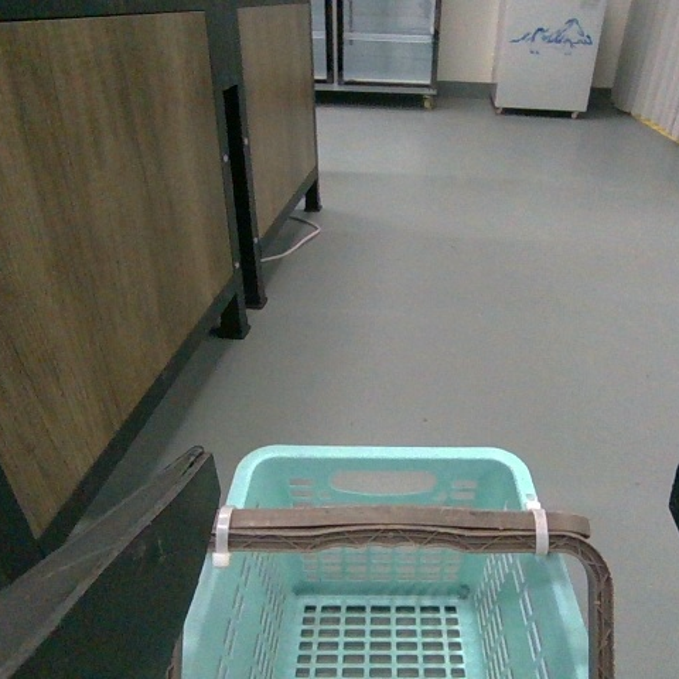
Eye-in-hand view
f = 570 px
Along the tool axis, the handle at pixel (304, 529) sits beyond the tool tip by 6.2 inches.
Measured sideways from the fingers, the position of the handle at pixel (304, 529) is 2.4 inches left.
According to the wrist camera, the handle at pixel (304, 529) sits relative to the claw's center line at 7.5 inches down.
